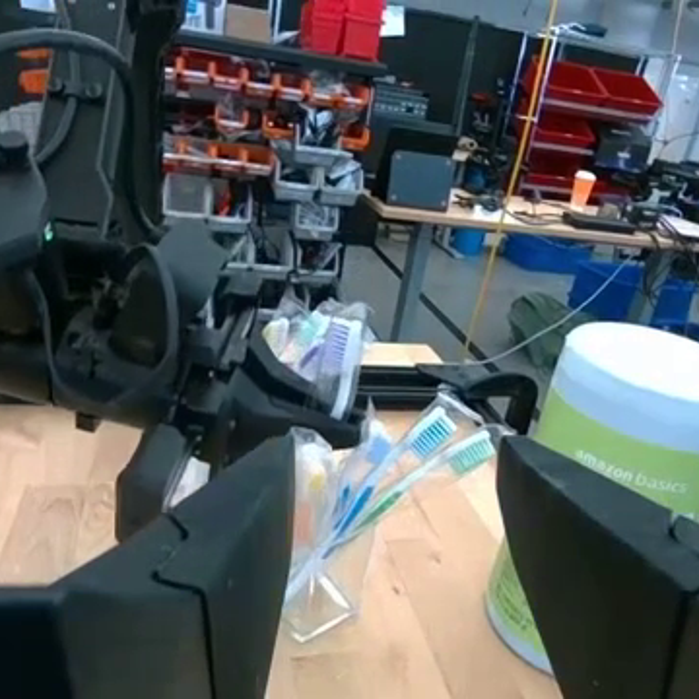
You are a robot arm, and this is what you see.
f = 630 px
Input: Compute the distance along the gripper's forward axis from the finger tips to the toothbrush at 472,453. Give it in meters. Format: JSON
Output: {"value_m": 0.226}
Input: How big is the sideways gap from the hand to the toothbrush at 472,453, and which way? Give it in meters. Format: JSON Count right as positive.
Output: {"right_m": 0.069}
